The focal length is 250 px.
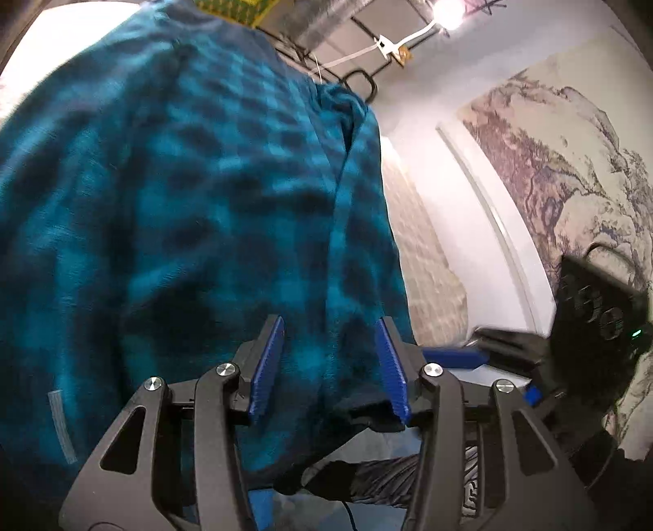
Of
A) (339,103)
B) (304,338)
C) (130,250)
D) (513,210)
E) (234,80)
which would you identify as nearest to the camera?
(130,250)

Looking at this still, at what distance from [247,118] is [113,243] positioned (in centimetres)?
19.8

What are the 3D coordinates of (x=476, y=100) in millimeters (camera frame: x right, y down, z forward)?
(885, -967, 1096)

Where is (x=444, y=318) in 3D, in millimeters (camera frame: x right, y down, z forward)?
(219, 107, 435)

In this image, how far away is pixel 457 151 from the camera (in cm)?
120.8

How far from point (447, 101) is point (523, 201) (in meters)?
0.799

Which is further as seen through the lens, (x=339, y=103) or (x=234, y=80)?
(x=339, y=103)

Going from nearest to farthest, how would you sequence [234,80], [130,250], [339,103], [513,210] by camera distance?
[130,250] → [234,80] → [339,103] → [513,210]

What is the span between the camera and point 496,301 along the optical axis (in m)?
1.034

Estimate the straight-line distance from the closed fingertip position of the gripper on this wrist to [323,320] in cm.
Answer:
5.8

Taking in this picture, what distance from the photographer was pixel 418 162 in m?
1.385

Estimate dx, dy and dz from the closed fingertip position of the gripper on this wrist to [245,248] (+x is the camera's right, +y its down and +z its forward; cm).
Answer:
(-5.6, -4.4, 3.6)

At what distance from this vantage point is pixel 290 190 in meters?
0.225

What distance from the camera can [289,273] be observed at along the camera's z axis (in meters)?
0.187

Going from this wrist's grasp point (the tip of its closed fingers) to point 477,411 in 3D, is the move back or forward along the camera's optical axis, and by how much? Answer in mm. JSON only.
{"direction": "back", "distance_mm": 71}

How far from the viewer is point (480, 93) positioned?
3.517ft

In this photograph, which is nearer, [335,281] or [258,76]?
[335,281]

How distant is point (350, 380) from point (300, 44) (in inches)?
41.07

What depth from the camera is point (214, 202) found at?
161 mm

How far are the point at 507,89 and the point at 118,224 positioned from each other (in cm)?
174.4

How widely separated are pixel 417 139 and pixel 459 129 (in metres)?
0.286

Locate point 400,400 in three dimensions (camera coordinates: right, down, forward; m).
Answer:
(0.023, 0.043, 0.069)

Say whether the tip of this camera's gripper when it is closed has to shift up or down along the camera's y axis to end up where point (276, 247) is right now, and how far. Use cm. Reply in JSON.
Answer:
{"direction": "up", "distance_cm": 4.5}

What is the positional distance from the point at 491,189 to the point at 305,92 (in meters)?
1.123

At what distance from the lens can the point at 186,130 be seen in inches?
6.51

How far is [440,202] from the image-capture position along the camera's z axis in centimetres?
128.4

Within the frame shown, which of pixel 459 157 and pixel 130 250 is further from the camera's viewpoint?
pixel 459 157
